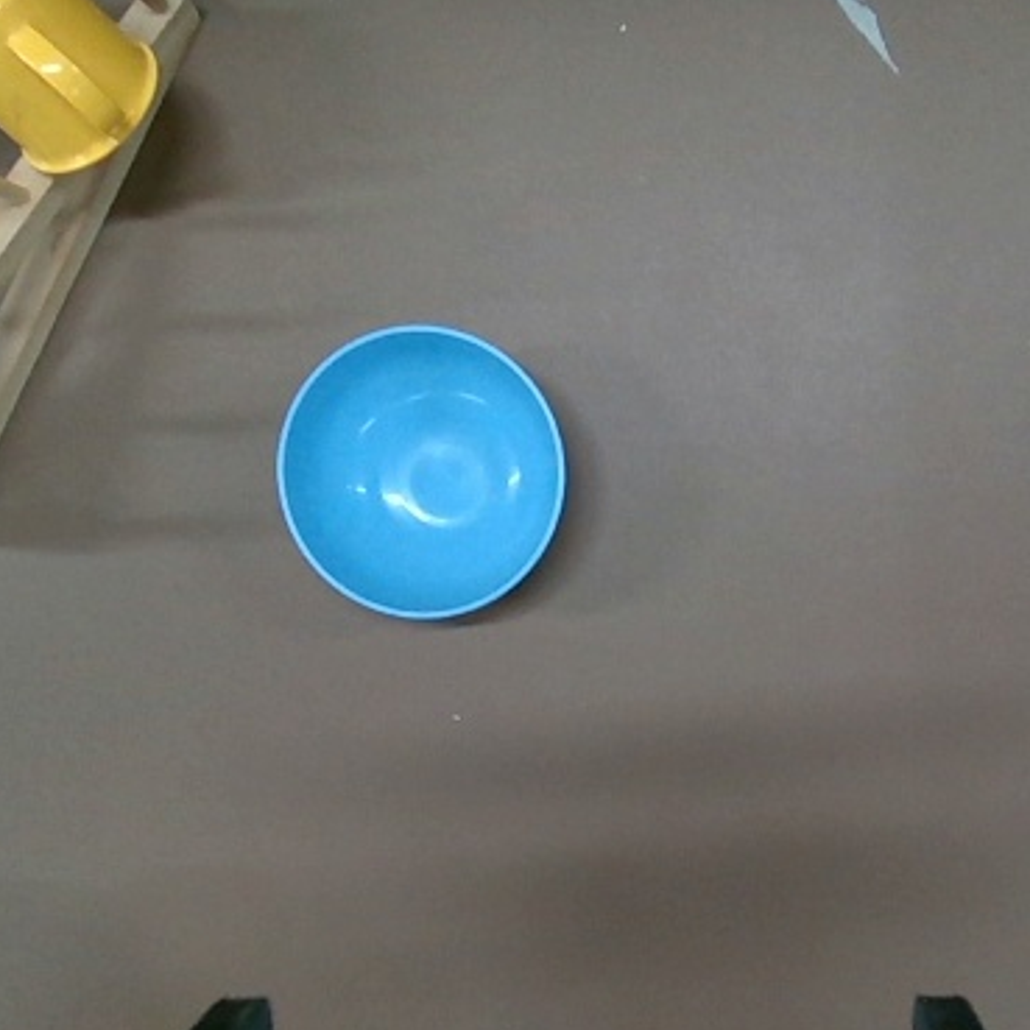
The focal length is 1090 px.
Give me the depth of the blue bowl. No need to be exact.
0.54 m, roughly.
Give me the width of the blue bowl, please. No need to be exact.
It measures about 0.14 m.
